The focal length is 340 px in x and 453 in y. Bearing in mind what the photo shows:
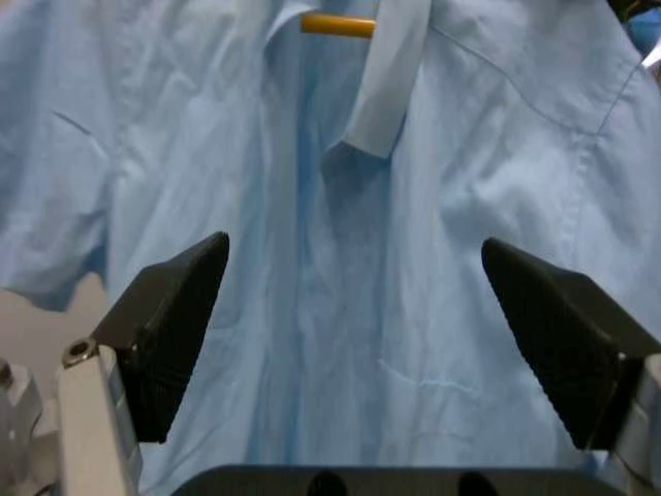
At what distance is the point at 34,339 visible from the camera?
53.8cm

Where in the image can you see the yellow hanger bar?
(338, 23)
